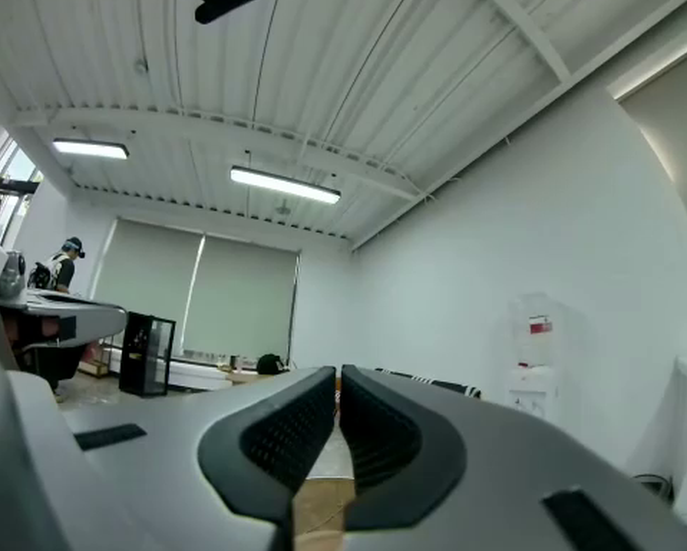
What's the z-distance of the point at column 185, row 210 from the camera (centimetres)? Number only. 310.2
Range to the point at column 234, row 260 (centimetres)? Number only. 344.2
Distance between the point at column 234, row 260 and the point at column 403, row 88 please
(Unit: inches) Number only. 132.5
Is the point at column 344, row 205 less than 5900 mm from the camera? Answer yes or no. Yes
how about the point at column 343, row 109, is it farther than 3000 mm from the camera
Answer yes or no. No
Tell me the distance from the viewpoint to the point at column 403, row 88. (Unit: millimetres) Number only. 1330
